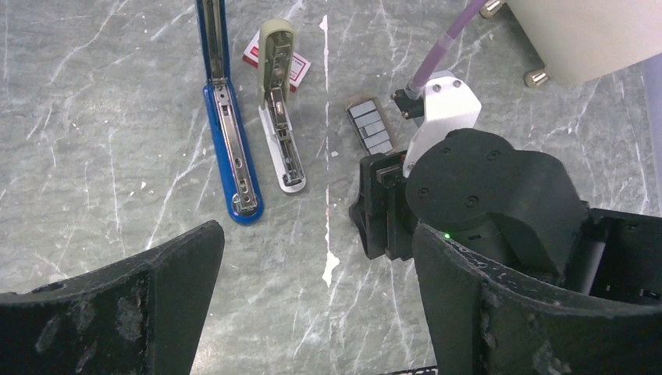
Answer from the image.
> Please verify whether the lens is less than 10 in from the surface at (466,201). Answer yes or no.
Yes.
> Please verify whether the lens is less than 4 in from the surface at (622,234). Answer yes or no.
No.
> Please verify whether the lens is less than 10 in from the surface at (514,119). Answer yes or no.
No.
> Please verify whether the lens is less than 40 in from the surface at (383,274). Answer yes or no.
Yes.
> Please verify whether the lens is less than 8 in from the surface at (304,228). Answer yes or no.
No.
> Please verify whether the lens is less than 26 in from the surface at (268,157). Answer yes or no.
Yes.
